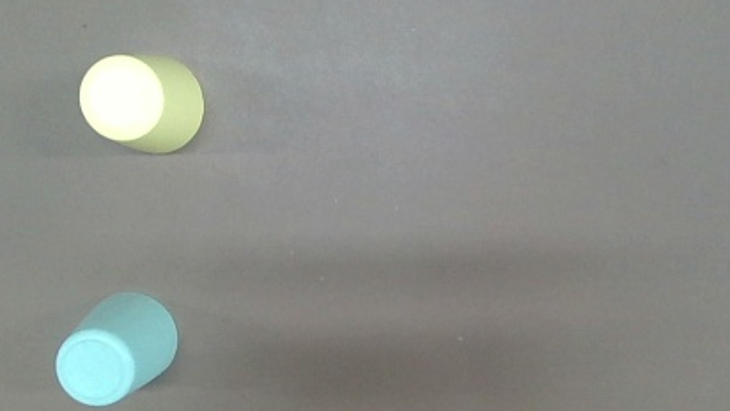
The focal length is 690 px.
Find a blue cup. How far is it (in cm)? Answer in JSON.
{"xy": [126, 341], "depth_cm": 48.6}
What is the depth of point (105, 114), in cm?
45.4
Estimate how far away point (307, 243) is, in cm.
55.2
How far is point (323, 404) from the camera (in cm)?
57.0
